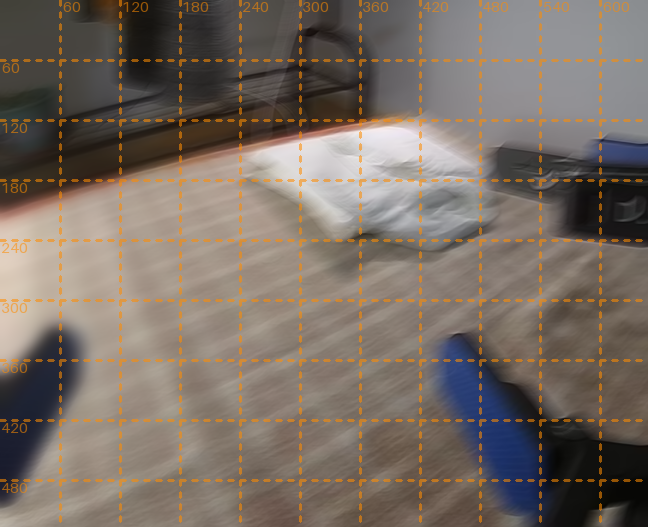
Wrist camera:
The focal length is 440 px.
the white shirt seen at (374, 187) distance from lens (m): 0.524
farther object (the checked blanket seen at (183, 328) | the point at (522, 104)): point at (522, 104)
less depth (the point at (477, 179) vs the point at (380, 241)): point at (380, 241)
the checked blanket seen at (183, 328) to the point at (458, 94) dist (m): 1.164
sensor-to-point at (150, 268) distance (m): 0.407
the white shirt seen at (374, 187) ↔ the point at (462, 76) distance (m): 0.878
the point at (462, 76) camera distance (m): 1.182
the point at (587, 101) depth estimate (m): 0.895
